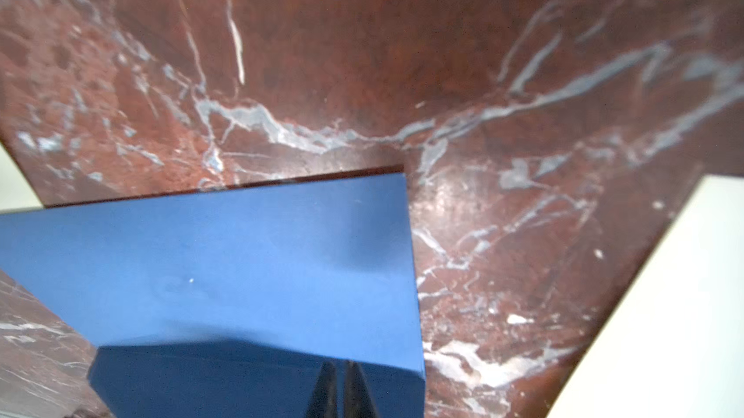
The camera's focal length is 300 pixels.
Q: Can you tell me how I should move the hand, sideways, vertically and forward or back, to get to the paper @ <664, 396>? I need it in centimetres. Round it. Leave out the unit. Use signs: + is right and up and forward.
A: 12, -2, 1
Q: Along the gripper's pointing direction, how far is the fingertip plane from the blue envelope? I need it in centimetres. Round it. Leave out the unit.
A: 4
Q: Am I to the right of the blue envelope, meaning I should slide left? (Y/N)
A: Y
